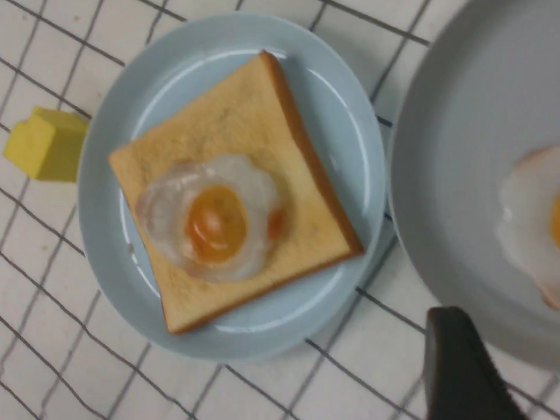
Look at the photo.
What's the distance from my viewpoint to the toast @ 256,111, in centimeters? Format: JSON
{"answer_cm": 26.1}
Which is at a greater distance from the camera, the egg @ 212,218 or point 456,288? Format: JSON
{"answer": "egg @ 212,218"}
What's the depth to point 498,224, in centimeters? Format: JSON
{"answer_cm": 22.7}
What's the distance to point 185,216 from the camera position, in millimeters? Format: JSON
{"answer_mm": 278}
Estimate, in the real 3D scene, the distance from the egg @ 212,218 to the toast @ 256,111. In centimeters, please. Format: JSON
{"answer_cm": 5.7}
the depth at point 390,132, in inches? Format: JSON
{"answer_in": 9.8}
